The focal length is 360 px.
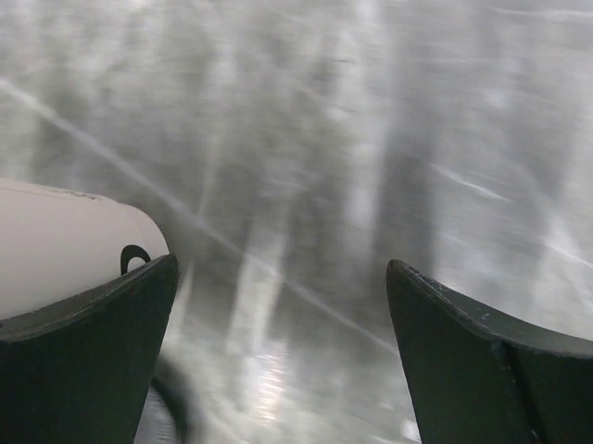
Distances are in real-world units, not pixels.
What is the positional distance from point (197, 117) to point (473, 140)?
0.388 feet

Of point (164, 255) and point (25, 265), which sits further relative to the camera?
point (164, 255)

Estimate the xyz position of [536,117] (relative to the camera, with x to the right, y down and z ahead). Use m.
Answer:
(0.095, -0.042, 0.141)

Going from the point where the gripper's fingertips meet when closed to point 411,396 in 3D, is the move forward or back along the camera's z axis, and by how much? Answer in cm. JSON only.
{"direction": "back", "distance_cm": 3.2}

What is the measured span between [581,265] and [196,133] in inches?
6.67

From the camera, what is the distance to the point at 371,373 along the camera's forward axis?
15.8cm

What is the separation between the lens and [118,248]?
5.15 inches

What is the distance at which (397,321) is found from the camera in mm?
133

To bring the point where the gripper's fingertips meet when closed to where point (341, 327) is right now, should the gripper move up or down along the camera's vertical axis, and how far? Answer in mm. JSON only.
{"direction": "down", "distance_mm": 28}

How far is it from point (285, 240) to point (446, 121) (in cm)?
8.3

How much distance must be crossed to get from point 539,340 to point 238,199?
12.2cm

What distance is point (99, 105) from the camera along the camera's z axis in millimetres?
170

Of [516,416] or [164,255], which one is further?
[164,255]

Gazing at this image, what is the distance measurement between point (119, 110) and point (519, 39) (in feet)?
0.569

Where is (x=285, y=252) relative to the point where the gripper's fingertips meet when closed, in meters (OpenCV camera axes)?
(0.002, -0.005, 0.011)

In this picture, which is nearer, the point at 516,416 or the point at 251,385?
the point at 516,416

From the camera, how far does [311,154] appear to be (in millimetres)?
156

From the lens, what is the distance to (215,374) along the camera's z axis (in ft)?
0.555

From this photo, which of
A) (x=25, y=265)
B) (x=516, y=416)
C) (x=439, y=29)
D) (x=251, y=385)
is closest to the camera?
(x=516, y=416)

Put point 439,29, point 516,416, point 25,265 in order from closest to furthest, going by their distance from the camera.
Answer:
point 516,416 < point 25,265 < point 439,29

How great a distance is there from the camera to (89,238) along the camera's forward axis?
119 millimetres

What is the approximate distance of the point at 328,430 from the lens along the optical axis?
162 mm

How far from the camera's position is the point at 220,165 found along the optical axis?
16.3cm

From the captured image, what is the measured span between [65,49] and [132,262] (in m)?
0.115

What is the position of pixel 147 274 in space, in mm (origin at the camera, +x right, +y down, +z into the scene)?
(-50, 17, 122)

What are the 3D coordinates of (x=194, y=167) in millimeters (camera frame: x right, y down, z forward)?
(-46, -26, 165)

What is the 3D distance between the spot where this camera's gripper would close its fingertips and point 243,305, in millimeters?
31
